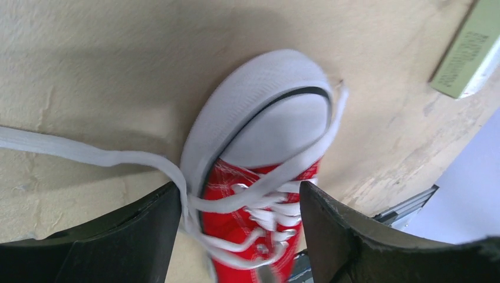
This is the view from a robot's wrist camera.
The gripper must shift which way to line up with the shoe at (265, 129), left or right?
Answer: right
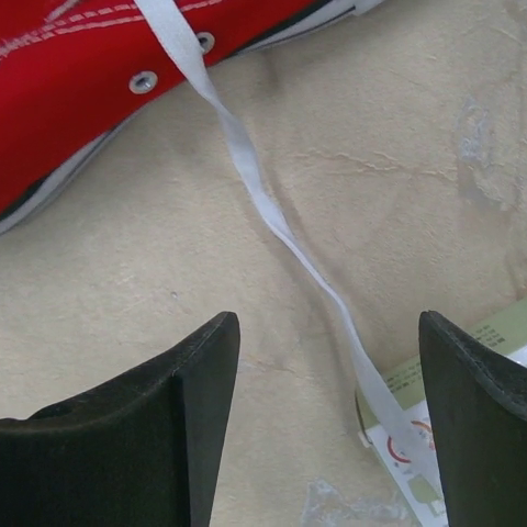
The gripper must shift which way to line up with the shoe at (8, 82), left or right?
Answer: left
